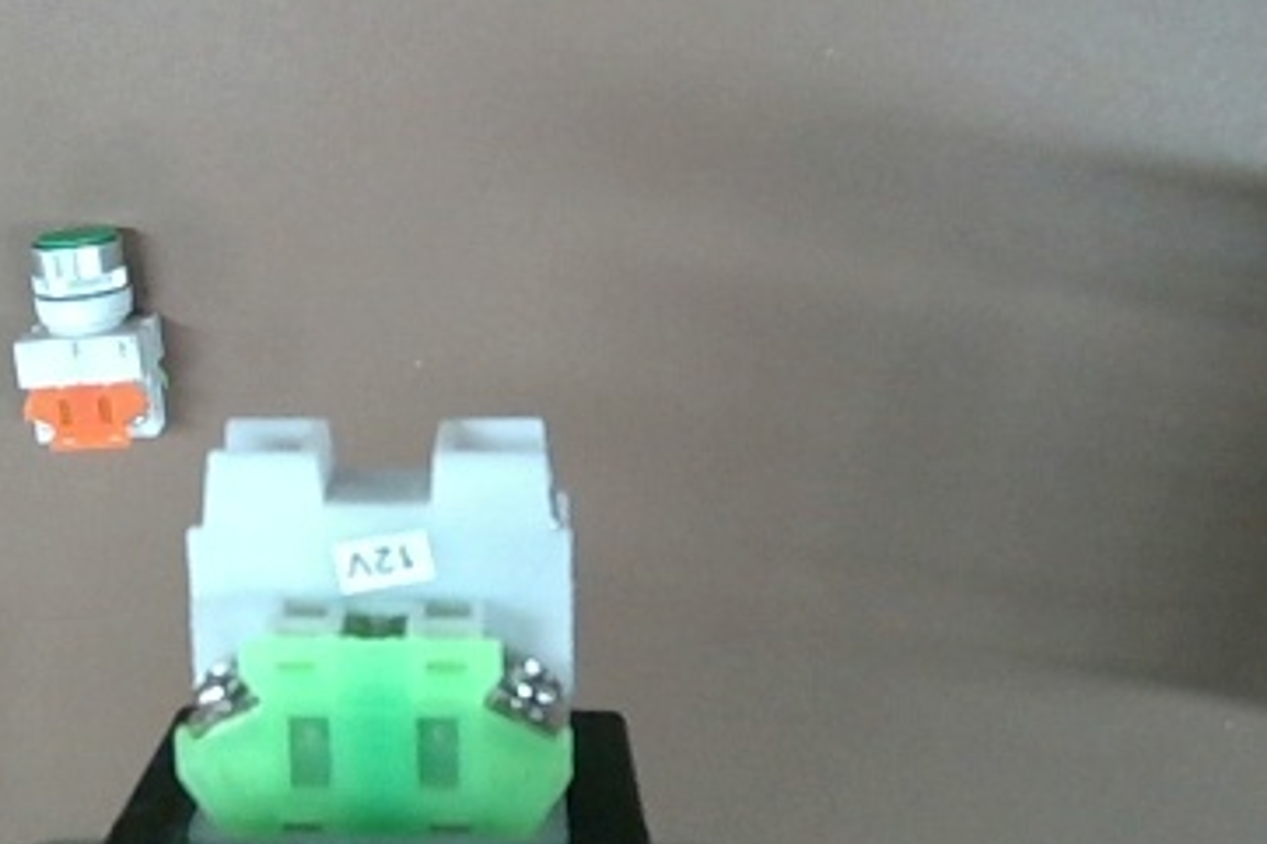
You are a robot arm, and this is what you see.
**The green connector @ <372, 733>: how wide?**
approximately 2.0 cm

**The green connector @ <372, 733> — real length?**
approximately 3.9 cm

